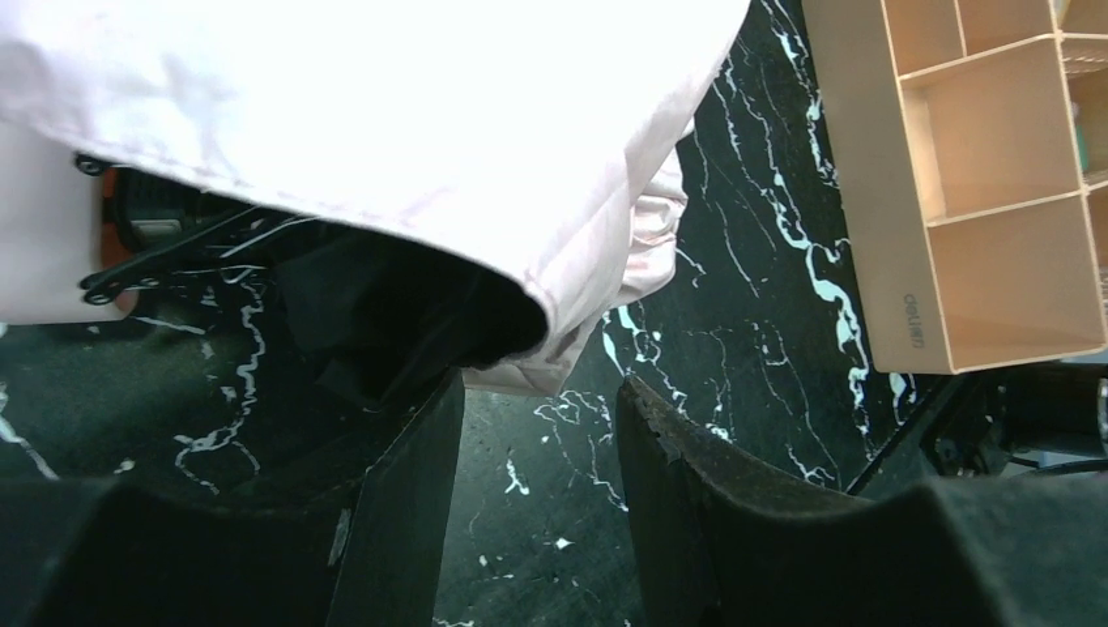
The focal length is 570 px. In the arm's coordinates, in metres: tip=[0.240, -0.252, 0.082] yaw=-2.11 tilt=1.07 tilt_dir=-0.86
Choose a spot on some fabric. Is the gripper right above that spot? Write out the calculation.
Fabric: at (463, 127)
Where the gripper would land: (445, 384)
Gap right in the picture ≈ -0.041 m, ignoring height (the point only appears right of the landing spot because of the viewpoint)
Gap up in the picture ≈ 0.044 m
Picture right, in the arm's axes = (cos(yaw), sin(yaw)) = (cos(-2.11), sin(-2.11)) = (-0.513, -0.858)
Picture up, in the arm's axes = (-sin(yaw), cos(yaw)) = (0.858, -0.513)
Move = gap right × picture right + gap up × picture up = -0.041 × (-0.513, -0.858) + 0.044 × (0.858, -0.513) = (0.059, 0.013) m
Target = tip + move = (0.240, -0.252) + (0.059, 0.013) = (0.299, -0.239) m
Distance to move = √(0.059² + 0.013²) = 0.060 m
Lined up (within 0.02 m)? 0.060 ≥ 0.02, so no
